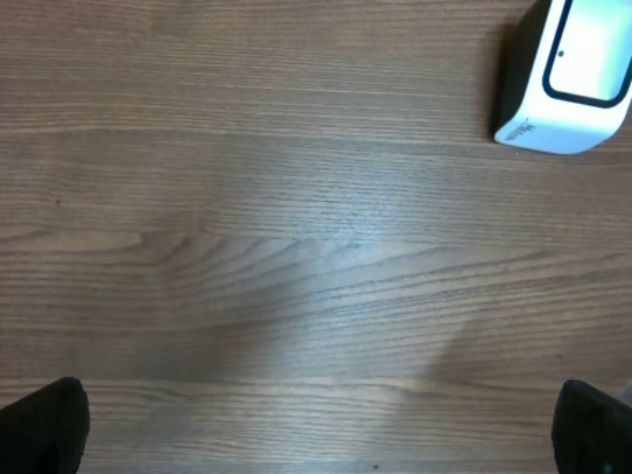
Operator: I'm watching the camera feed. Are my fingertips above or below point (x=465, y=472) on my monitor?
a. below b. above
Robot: b.
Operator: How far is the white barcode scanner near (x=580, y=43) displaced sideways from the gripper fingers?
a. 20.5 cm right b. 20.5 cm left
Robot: a.
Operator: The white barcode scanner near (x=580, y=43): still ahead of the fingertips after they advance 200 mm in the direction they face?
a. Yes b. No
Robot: a.
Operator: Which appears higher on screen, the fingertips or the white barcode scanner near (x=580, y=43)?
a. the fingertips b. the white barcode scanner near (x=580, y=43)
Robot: b.
